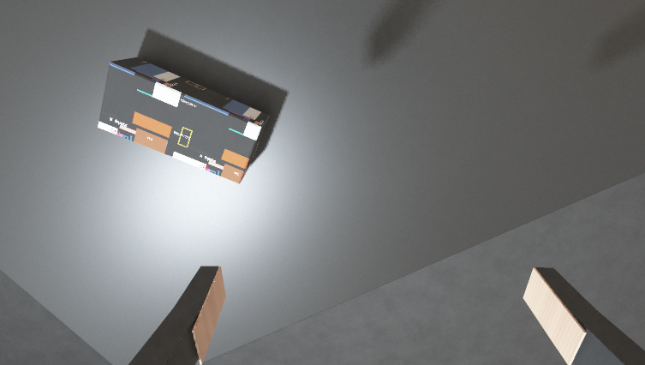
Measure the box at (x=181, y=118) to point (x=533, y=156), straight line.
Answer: Roughly 8.4 inches
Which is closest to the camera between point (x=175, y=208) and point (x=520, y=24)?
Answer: Point (x=520, y=24)
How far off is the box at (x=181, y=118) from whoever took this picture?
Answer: Roughly 7.3 inches
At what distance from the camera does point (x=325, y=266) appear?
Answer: Roughly 10.2 inches
